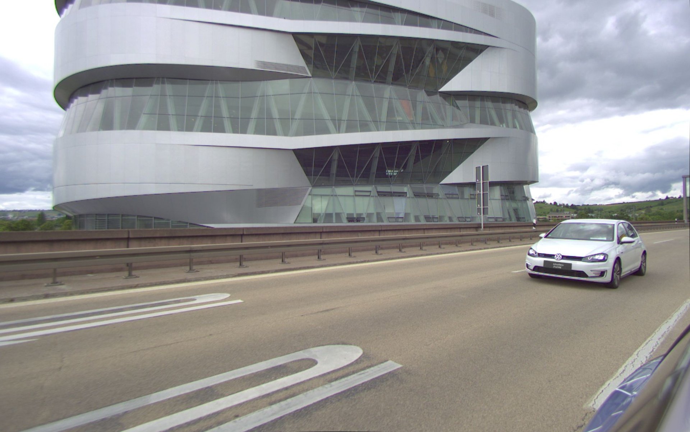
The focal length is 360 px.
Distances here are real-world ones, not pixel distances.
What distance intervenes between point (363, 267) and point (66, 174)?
153 ft

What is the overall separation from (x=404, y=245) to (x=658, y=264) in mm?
8385

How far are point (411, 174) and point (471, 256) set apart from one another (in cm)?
4057

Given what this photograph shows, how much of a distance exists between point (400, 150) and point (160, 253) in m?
44.7

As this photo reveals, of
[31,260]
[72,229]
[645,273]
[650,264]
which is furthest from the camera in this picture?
[650,264]

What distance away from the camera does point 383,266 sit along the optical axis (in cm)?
1030

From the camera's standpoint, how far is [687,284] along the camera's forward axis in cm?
772

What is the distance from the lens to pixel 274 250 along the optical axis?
10.0m

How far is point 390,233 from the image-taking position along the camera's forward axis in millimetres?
15002

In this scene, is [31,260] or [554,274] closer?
[31,260]

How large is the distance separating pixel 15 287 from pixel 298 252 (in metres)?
7.10

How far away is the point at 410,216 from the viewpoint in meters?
51.1

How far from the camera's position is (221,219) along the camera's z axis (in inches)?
1706

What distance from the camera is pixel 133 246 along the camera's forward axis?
8935mm

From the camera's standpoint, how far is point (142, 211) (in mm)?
41765

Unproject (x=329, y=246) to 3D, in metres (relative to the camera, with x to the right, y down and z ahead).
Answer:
(-0.34, 1.06, 11.23)

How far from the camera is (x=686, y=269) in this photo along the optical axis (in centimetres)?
997

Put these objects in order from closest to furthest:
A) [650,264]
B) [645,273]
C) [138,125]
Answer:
[645,273] → [650,264] → [138,125]

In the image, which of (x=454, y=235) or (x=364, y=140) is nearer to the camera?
(x=454, y=235)

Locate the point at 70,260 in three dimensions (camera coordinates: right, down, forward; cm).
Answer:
(-535, 92, 708)

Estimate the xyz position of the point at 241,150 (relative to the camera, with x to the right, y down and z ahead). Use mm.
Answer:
(-11850, -7018, 42613)

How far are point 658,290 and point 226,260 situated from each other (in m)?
10.3

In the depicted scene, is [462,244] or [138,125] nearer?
[462,244]
